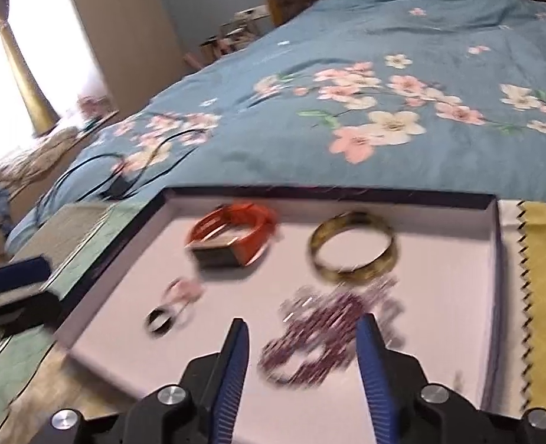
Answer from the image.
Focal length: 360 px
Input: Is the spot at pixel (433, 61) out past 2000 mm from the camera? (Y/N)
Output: N
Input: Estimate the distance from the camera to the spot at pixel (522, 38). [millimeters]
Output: Somewhere near 811 mm.
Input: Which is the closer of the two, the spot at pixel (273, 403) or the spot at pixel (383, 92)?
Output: Pretty sure it's the spot at pixel (273, 403).
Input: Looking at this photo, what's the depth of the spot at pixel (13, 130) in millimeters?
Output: Somewhere near 2018 mm.
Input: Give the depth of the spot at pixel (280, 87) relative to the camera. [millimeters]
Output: Roughly 735 mm.
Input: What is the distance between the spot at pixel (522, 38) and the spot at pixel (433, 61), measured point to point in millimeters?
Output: They're about 415 mm apart.
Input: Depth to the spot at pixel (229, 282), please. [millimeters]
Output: Looks like 260 mm.
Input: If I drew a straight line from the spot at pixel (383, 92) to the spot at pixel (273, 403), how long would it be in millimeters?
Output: They're about 575 mm apart.
